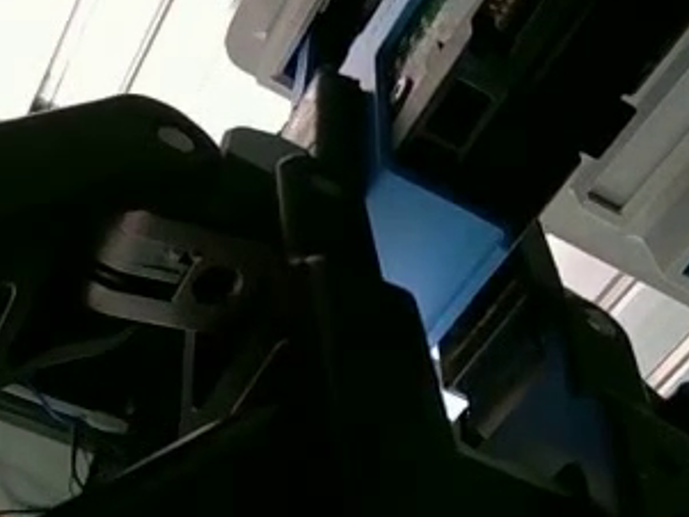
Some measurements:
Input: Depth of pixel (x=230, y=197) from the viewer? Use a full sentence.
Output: In camera coordinates, pixel (x=230, y=197) has a depth of 0.108 metres.
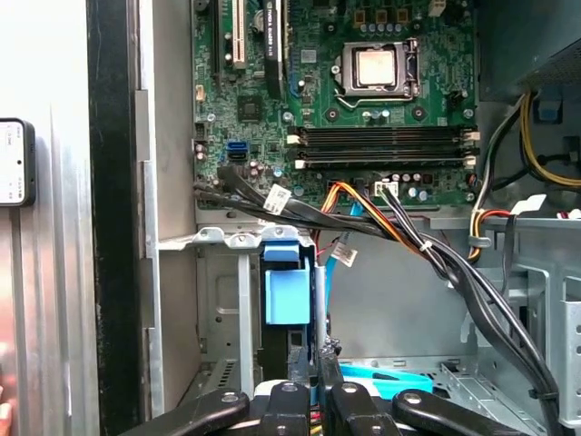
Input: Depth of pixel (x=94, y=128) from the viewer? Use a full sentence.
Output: In camera coordinates, pixel (x=94, y=128) has a depth of 0.154 metres.
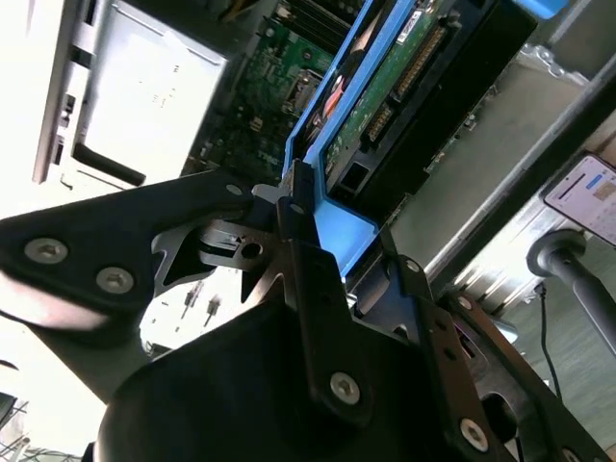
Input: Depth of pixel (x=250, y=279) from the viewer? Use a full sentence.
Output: In camera coordinates, pixel (x=250, y=279) has a depth of 0.110 metres.
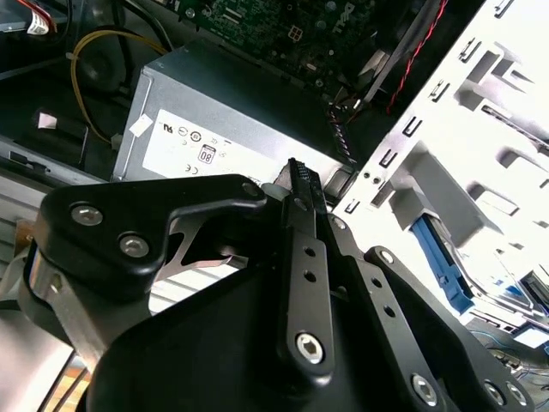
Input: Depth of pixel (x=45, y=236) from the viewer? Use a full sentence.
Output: In camera coordinates, pixel (x=45, y=236) has a depth of 0.070 metres.
